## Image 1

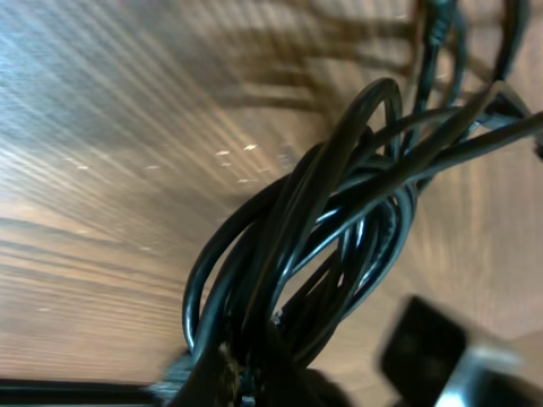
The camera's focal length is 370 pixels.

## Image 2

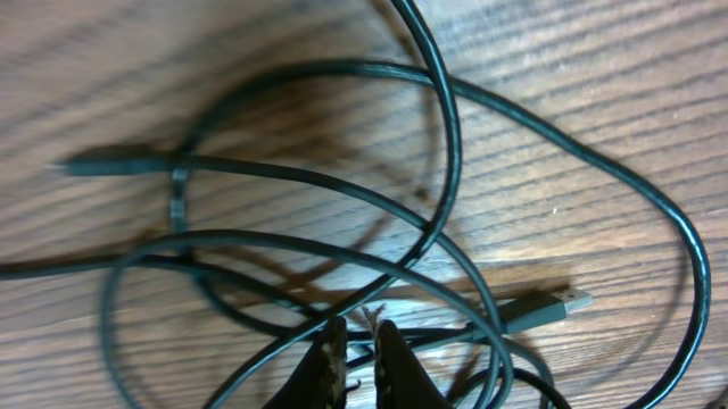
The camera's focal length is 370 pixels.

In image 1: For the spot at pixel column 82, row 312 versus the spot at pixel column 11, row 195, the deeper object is the spot at pixel column 82, row 312.
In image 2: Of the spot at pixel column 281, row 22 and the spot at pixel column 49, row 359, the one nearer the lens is the spot at pixel column 281, row 22.
